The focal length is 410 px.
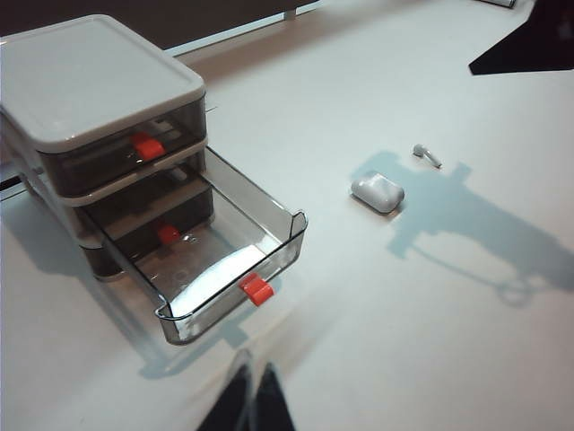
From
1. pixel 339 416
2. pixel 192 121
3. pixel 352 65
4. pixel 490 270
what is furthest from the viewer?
pixel 352 65

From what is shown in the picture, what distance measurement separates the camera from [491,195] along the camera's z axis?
1.635 feet

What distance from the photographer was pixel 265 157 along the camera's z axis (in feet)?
1.682

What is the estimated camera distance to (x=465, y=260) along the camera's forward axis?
424 millimetres

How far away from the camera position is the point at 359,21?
0.827 meters

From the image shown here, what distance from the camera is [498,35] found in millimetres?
841

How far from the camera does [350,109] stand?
1.978 feet

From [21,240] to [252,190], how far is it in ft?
0.781

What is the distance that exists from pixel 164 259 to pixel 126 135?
0.141 m

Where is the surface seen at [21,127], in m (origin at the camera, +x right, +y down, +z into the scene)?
(-0.181, -0.058, 0.270)

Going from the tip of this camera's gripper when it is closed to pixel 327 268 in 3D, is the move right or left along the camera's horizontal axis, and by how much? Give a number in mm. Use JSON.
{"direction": "right", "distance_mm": 42}

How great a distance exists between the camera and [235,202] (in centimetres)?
37.7

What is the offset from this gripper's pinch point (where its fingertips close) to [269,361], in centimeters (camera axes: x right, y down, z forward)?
(-1.1, 8.1, 24.0)

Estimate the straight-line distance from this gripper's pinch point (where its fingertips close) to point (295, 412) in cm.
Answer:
24.1

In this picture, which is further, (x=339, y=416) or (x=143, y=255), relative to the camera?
(x=143, y=255)

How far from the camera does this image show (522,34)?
0.314m

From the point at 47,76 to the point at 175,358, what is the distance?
0.239 m

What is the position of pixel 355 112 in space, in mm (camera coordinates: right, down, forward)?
(90, -153, 600)

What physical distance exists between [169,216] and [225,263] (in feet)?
0.228

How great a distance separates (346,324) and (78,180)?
245 millimetres

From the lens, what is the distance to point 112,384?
31.3 centimetres

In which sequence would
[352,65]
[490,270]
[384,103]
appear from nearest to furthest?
[490,270]
[384,103]
[352,65]

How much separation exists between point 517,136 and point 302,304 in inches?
16.97

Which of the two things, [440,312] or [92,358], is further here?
[440,312]

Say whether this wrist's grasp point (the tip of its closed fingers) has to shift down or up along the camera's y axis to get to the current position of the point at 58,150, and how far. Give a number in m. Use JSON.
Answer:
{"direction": "up", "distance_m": 0.081}

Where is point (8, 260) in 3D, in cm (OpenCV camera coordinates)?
(-26.6, 4.1, 37.9)

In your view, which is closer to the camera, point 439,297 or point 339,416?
point 339,416
